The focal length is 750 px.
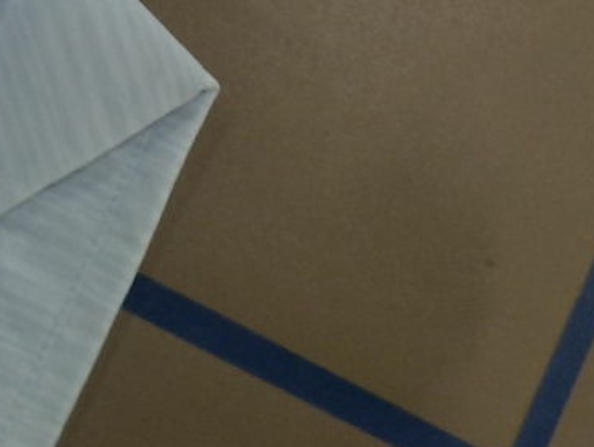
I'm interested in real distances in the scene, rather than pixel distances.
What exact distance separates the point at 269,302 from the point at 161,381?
3.4cm

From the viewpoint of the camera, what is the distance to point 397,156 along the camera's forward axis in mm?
205

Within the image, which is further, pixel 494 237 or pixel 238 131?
pixel 494 237

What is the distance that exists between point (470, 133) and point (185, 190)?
0.268 feet

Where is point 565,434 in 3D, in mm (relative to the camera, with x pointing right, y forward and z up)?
(75, 218, -59)

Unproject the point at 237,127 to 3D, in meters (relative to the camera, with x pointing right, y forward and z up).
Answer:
(-0.015, 0.192, 0.025)

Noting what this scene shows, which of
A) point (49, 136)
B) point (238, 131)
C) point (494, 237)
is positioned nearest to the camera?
point (49, 136)

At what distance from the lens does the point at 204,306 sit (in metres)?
0.188

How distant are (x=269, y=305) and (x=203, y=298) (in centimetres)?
1.7

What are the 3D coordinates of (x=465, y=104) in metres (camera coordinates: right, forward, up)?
(0.047, 0.212, 0.033)

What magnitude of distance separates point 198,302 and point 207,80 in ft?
0.182

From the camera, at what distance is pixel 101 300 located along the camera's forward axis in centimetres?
17.7

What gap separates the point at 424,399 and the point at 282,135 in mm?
81

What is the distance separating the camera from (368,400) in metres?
0.201

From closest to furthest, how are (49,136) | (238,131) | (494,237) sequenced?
(49,136) < (238,131) < (494,237)

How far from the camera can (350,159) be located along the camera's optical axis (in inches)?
7.92

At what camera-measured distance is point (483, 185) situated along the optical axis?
21.2 cm

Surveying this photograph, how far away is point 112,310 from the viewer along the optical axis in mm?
178

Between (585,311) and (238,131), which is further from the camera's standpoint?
(585,311)

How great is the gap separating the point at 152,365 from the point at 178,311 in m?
0.015

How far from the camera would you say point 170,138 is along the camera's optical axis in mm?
182

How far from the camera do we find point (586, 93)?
0.732 feet
